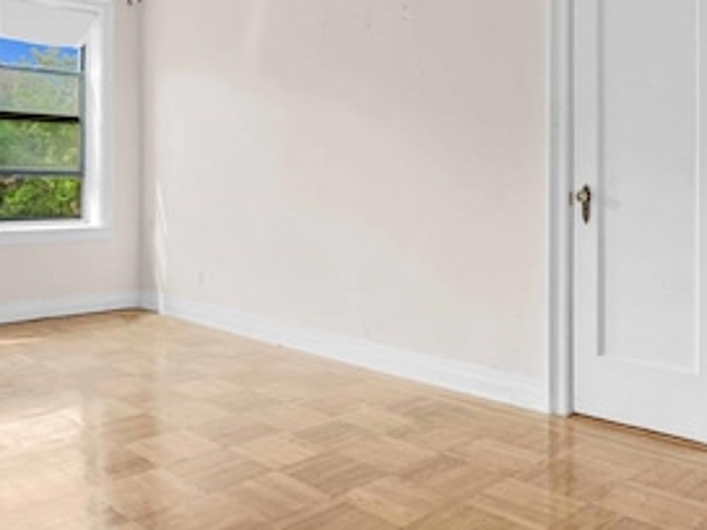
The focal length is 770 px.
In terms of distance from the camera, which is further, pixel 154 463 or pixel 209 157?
pixel 209 157

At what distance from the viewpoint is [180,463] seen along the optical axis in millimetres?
2902

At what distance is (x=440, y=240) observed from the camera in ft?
13.2

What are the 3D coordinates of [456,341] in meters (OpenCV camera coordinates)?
(0.49, 0.36, 4.00)

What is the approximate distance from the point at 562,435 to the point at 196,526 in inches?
64.5

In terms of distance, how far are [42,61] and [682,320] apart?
463cm

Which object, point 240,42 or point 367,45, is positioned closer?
point 367,45

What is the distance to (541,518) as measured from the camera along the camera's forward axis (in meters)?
2.57

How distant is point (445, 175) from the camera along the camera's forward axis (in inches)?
156

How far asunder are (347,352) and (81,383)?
1.48 meters

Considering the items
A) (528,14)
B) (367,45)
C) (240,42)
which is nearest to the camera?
(528,14)

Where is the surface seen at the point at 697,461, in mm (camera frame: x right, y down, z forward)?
(1250, 703, 3094)

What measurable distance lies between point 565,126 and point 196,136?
290 centimetres

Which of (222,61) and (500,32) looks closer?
(500,32)

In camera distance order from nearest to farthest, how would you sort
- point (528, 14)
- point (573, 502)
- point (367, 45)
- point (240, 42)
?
point (573, 502)
point (528, 14)
point (367, 45)
point (240, 42)

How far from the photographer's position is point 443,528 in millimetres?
2467

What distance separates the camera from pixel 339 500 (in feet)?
8.69

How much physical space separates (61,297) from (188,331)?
1.14 meters

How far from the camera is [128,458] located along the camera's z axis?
293 centimetres

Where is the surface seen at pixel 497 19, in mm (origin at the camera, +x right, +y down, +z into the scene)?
(677, -1185, 3674)

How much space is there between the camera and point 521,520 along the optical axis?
255cm

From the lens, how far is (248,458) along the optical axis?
2987 mm

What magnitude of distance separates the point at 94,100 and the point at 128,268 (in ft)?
4.46
